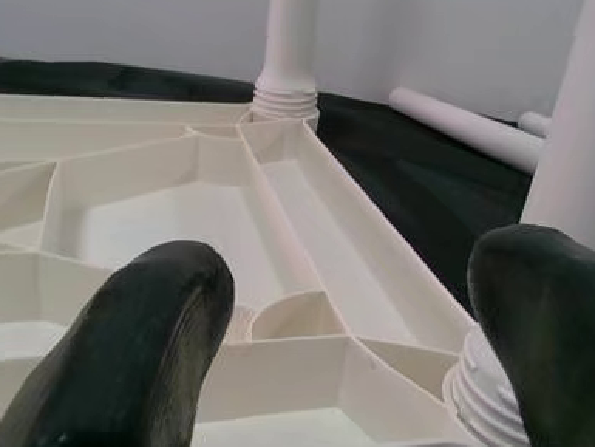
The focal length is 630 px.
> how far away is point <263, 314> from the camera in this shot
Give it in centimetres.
24.2cm
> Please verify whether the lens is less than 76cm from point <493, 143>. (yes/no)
Yes
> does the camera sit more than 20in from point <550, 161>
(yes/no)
No
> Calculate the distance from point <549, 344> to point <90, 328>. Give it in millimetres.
55mm
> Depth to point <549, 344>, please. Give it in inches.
3.1in
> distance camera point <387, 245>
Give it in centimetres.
30.4cm
